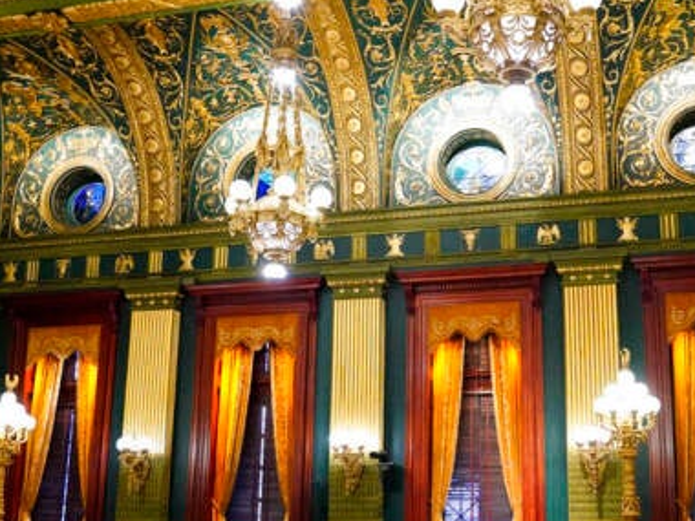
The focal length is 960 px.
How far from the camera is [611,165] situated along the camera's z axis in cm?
1428

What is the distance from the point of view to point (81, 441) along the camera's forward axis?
16110 millimetres

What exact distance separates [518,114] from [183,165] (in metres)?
5.77

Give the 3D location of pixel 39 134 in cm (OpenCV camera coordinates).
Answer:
(-545, -223, 1781)

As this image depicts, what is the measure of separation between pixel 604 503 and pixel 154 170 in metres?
9.29

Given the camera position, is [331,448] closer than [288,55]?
No

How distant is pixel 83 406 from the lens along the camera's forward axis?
1636 centimetres

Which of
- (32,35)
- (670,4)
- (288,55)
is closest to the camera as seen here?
(288,55)

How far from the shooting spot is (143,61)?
1617 cm

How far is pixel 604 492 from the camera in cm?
1294

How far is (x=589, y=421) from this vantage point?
43.6 feet

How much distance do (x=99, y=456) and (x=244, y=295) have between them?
138 inches

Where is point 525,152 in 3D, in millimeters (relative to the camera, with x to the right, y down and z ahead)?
(2791, -1685, 14888)

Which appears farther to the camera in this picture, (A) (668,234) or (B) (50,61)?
(B) (50,61)

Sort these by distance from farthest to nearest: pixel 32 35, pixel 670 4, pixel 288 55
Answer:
pixel 32 35, pixel 670 4, pixel 288 55

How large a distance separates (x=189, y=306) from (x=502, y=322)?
535 cm

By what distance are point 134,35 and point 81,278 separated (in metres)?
4.27

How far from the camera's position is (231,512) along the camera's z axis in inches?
594

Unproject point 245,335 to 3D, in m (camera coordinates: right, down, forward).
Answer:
(-1.62, 1.22, 15.63)

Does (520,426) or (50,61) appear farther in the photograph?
(50,61)

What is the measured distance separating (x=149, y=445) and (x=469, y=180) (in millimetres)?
6611

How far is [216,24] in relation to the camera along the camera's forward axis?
15262 mm

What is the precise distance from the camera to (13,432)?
47.0ft
